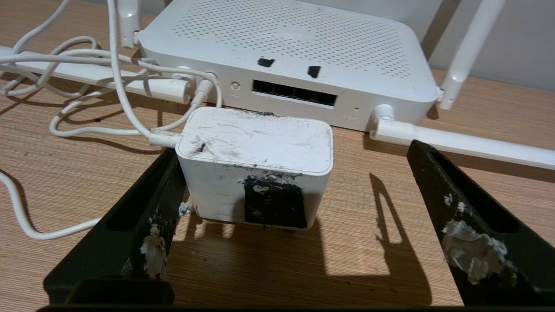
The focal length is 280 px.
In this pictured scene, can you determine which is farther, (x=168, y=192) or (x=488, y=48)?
(x=488, y=48)

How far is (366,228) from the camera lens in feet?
0.51

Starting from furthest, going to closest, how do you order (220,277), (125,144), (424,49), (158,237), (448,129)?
(424,49)
(448,129)
(125,144)
(220,277)
(158,237)

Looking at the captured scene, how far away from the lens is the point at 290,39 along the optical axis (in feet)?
0.64

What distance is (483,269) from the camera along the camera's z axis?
0.245 feet

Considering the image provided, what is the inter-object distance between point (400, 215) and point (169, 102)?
0.541 ft

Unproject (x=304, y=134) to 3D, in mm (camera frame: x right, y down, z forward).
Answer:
(9, -9, 97)

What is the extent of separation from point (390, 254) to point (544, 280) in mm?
86

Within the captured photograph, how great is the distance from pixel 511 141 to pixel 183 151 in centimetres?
24.9

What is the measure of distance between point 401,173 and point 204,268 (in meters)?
0.13

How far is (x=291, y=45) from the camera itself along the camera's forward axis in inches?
7.52

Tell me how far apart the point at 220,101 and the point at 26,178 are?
0.11 metres

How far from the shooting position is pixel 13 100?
0.18m

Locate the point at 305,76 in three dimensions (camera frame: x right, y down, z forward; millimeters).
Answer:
(17, -51, 172)

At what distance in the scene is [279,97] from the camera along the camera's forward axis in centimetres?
18.6

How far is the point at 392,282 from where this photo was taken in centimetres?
13.6

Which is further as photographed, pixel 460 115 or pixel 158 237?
pixel 460 115

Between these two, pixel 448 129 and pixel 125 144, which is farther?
pixel 448 129

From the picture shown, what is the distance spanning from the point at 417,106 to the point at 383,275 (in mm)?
105

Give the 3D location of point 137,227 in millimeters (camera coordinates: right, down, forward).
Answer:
(-37, 18, 74)

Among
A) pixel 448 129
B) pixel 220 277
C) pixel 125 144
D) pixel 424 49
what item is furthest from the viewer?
pixel 424 49

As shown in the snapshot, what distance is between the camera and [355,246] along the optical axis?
5.77 inches

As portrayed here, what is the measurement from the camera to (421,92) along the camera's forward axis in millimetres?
178
